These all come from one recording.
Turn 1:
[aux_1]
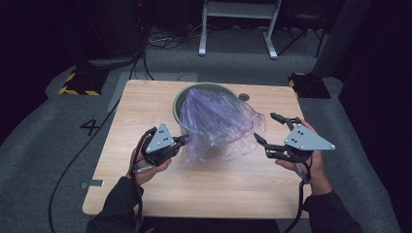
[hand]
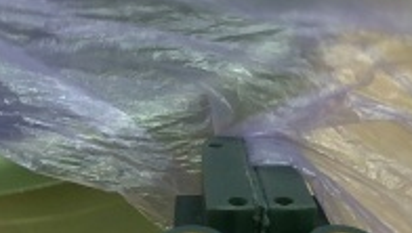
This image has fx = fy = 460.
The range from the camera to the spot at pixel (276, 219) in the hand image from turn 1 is nine centimetres.
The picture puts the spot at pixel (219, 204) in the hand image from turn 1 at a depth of nine centimetres.
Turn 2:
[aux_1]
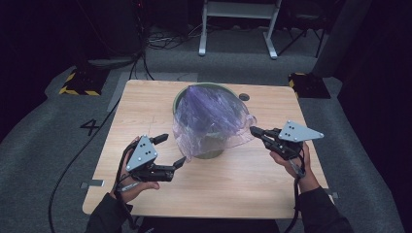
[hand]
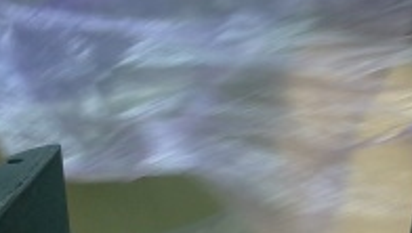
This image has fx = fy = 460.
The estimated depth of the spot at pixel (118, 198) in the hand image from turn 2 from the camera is nineteen centimetres.
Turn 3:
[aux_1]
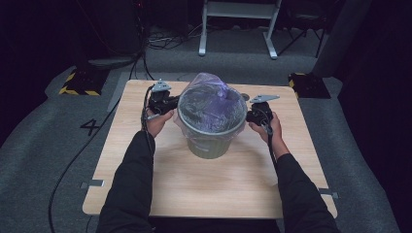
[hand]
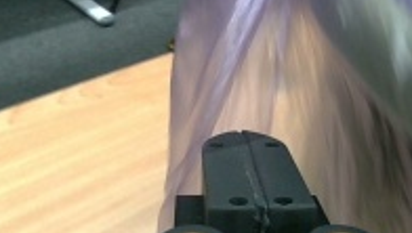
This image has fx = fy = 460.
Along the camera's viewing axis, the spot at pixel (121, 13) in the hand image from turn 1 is seventeen centimetres out.
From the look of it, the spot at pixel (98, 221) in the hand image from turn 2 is nineteen centimetres from the camera.
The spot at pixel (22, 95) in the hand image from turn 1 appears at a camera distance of thirteen centimetres.
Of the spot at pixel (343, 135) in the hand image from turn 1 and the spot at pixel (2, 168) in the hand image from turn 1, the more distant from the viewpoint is the spot at pixel (343, 135) in the hand image from turn 1.
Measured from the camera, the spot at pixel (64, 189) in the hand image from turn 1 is twelve centimetres away.
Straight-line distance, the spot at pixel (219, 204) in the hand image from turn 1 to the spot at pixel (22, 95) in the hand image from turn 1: eight centimetres.
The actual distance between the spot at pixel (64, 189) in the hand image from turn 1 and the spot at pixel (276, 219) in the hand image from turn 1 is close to six centimetres.
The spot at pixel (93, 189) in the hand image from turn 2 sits eighteen centimetres from the camera.
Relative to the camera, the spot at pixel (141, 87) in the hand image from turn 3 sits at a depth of forty centimetres.
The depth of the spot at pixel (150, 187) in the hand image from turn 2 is nineteen centimetres.
